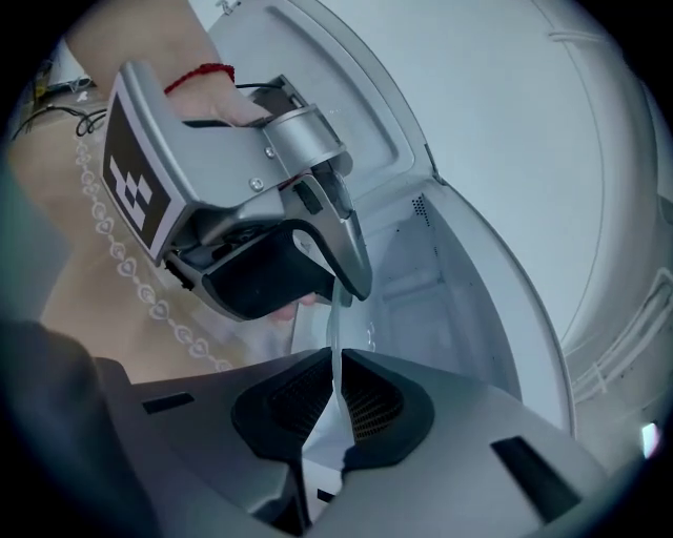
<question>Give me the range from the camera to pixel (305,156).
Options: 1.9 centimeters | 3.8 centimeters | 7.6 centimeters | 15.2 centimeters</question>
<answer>7.6 centimeters</answer>
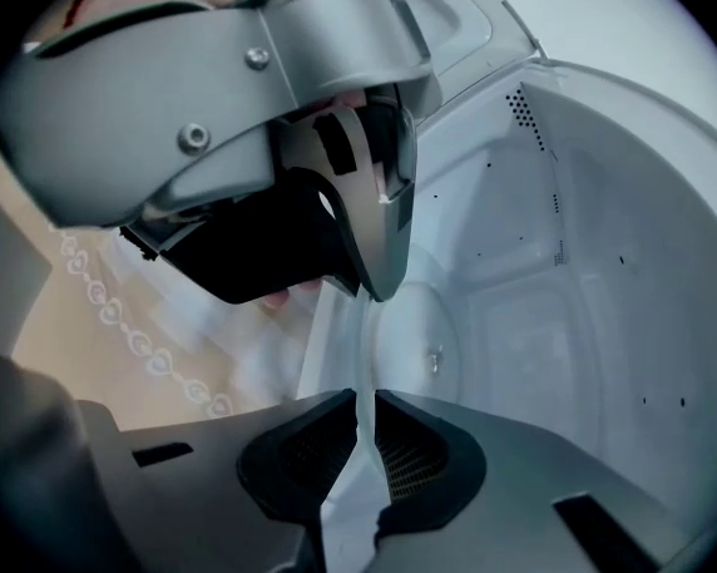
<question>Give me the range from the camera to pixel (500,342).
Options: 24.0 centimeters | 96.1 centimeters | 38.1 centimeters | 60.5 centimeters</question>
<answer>24.0 centimeters</answer>
